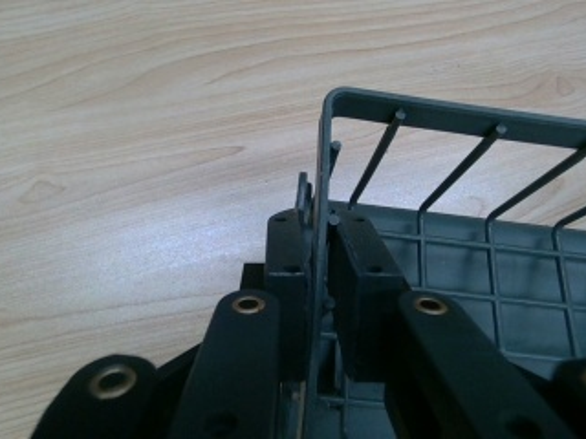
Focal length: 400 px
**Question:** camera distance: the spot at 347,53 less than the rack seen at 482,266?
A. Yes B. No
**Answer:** B

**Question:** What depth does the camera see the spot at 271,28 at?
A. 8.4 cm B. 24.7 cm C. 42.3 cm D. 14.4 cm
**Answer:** B

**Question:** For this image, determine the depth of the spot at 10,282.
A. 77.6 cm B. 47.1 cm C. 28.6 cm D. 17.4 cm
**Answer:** D

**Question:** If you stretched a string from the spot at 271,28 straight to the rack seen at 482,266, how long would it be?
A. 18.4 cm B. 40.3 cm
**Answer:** A

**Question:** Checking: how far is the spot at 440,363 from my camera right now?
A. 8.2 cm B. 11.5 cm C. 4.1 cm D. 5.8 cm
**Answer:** D

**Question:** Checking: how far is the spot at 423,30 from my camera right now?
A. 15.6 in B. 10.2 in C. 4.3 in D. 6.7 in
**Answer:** B

